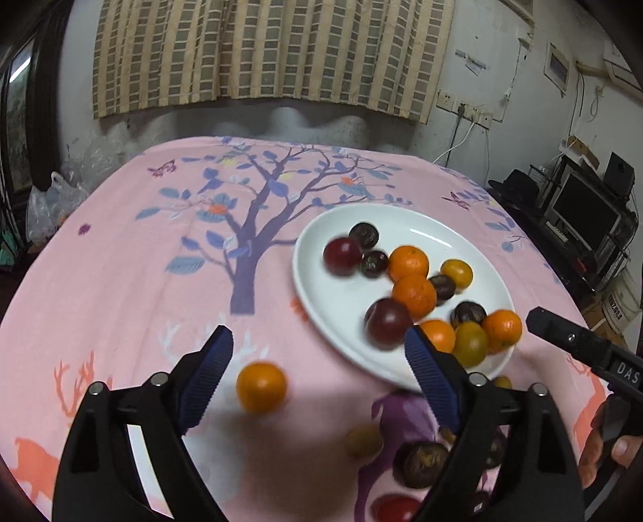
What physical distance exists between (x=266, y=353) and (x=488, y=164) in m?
1.38

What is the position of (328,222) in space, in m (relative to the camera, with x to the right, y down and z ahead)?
(0.012, -0.049, 0.285)

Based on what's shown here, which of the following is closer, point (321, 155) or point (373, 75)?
point (321, 155)

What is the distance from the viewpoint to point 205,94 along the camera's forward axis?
1.934 ft

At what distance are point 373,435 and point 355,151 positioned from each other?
600mm

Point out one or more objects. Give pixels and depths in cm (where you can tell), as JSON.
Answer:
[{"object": "dark red plum", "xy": [342, 255], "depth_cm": 23.5}, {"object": "white plate", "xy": [321, 304]}, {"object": "orange", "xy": [261, 386], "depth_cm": 14.1}]

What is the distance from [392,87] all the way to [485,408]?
0.92 metres

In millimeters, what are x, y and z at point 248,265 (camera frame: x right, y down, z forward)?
(-73, 1, 254)

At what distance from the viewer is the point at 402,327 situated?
17.4 cm

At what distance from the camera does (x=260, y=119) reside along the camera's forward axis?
843 millimetres

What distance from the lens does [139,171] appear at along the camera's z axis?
366 mm

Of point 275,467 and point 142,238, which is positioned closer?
point 275,467

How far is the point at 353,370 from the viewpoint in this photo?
0.600 ft

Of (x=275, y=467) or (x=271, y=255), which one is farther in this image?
(x=271, y=255)

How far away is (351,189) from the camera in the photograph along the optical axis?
40.3 centimetres

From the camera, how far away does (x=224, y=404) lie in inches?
5.86

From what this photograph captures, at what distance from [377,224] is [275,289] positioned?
16.6 centimetres

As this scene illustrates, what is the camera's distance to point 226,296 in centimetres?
22.1
